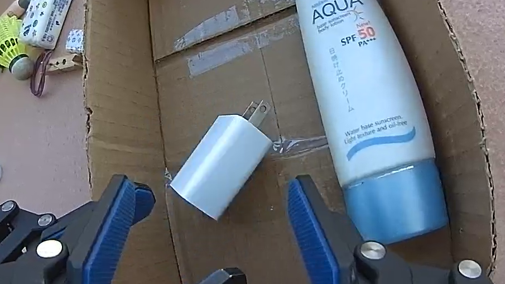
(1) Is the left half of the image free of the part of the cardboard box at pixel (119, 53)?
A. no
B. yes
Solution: A. no
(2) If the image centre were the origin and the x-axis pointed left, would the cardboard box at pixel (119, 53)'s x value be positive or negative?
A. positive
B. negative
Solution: A. positive
